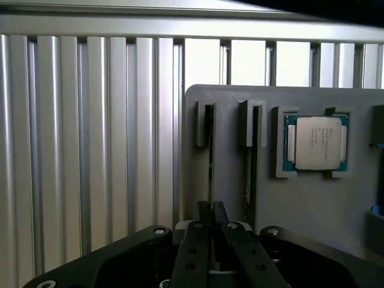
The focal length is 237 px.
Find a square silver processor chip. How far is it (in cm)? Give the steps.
Location: (316, 142)
Endpoints: (317, 170), (319, 116)
Apparent size = √((319 - 317)² + (170 - 116)²) = 54 px
True size ≈ 4.3 cm
Distance = focal length · true size / apparent size = 237 · 4.3 / 54 = 18.9 cm
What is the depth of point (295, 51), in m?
0.204
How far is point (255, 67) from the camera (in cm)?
20.2
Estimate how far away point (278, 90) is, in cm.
19.8
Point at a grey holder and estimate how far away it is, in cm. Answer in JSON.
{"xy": [228, 191], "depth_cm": 20.0}
